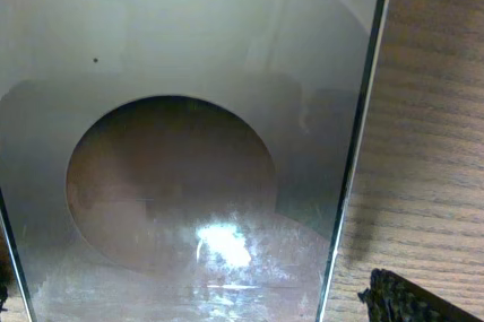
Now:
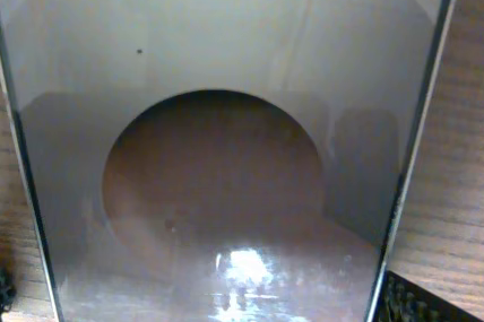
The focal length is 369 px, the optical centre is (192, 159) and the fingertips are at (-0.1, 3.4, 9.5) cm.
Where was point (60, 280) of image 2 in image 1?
[30, 278]
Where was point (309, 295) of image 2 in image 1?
[267, 284]
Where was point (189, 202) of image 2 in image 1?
[152, 201]
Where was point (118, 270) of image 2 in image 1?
[86, 267]
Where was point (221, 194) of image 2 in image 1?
[182, 193]
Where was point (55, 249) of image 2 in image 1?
[24, 249]
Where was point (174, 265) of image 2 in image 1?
[140, 260]
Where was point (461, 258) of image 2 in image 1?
[409, 245]
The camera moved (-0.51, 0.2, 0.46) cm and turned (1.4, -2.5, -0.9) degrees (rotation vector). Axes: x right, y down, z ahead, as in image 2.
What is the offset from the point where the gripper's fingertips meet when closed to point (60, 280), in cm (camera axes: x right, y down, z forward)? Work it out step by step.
Same point in image 1: (30, 278)
Lens distortion: small
Without the rotation = (30, 278) rotated by (-1.4, 2.5, 0.9) degrees = (46, 283)
Disparity in x = 46 − 60 = -14 px
Pixels from centre = 46 − 192 = -146 px
Depth = (focal length × move right − pixels from centre × move ahead) ÷ disparity = (369 × (-0.51) − (-146) × 0.46) ÷ (-14) = (-188.19 − (-67.16)) ÷ (-14) = -121.03 ÷ (-14) = 8.6 cm
Right of the camera = (x − centre x) × depth ÷ focal length = (60 − 192) × 8.6 ÷ 369 = -3.1 cm
Down from the camera = (y − centre y) × depth ÷ focal length = (280 − 159) × 8.6 ÷ 369 = 2.8 cm
From the fingertips = (right, down, depth) − fingertips = (-3.1, 2.8, 8.6) − (-0.1, 3.4, 9.5) = (-3.0, -0.6, -0.9) cm
Between the fingers? maybe
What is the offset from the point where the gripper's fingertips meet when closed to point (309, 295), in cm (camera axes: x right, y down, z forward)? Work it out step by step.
Same point in image 1: (267, 284)
Lens distortion: small
Without the rotation = (267, 284) rotated by (-1.4, 2.5, 0.9) degrees = (283, 297)
Disparity in x = 283 − 309 = -26 px
Pixels from centre = 283 − 192 = 91 px
Depth = (focal length × move right − pixels from centre × move ahead) ÷ disparity = (369 × (-0.51) − 91 × 0.46) ÷ (-26) = (-188.19 − 41.86) ÷ (-26) = -230.05 ÷ (-26) = 8.8 cm
Right of the camera = (x − centre x) × depth ÷ focal length = (309 − 192) × 8.8 ÷ 369 = 2.8 cm
Down from the camera = (y − centre y) × depth ÷ focal length = (295 − 159) × 8.8 ÷ 369 = 3.2 cm
From the fingertips = (right, down, depth) − fingertips = (2.8, 3.2, 8.8) − (-0.1, 3.4, 9.5) = (2.9, -0.2, -0.7) cm
Between the fingers? maybe
